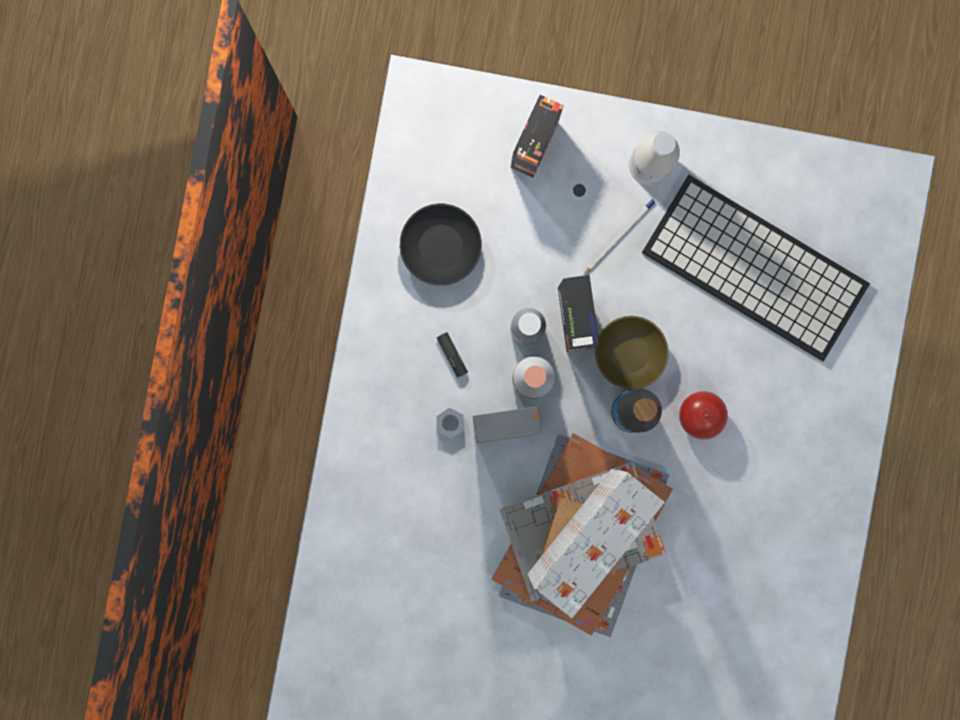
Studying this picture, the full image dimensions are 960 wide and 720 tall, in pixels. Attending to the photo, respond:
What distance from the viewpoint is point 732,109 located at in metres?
4.081

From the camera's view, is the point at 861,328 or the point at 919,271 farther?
the point at 919,271

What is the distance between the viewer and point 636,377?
10.236 ft

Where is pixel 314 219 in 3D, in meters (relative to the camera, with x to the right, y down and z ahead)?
(-0.306, -0.259, 4.068)

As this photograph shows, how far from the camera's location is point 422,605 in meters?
3.116

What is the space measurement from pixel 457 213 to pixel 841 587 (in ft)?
2.491

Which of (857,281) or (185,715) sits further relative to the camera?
(185,715)

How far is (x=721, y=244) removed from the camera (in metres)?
3.121

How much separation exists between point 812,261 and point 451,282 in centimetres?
51.3

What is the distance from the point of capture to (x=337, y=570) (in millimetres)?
3117

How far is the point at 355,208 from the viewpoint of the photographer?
13.351 feet

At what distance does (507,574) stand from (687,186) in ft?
1.985

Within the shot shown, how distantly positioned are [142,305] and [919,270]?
143.6 centimetres

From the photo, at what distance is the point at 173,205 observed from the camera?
160.12 inches

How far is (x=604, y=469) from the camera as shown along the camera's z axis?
309.6 centimetres

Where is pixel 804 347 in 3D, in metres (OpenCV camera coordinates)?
(0.460, -0.018, 3.119)
